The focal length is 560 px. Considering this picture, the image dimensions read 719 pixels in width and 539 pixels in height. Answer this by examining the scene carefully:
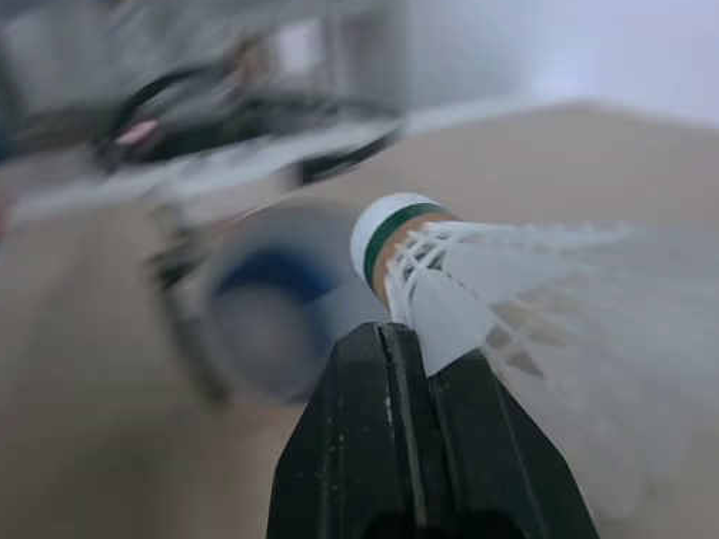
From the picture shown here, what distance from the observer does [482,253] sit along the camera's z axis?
10.2cm

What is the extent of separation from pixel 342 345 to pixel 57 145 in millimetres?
258

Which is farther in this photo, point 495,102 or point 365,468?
point 495,102

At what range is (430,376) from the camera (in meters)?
0.072

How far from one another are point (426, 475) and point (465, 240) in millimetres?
54

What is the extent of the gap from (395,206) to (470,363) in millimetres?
58

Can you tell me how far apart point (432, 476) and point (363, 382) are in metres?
0.014

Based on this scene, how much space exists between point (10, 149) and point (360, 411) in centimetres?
28.2

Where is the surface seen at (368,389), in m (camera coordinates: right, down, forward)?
(0.001, 0.015, 0.068)

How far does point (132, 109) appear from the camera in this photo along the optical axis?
0.886ft

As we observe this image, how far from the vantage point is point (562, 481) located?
0.060 meters

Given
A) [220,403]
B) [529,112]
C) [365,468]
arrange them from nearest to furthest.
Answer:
1. [365,468]
2. [220,403]
3. [529,112]

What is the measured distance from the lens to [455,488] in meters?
0.058

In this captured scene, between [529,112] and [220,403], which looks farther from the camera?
[529,112]

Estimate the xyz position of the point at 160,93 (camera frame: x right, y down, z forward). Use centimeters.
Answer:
(-9.5, -8.4, 27.1)

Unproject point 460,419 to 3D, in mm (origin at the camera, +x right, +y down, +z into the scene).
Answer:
(12, 17, 64)

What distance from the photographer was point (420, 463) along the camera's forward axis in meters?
0.061

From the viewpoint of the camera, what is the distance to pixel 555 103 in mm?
812

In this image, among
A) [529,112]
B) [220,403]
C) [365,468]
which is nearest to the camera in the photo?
[365,468]

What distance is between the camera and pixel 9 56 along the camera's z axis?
0.858ft

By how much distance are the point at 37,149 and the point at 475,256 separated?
0.844ft

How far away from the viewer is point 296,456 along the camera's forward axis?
2.48 inches
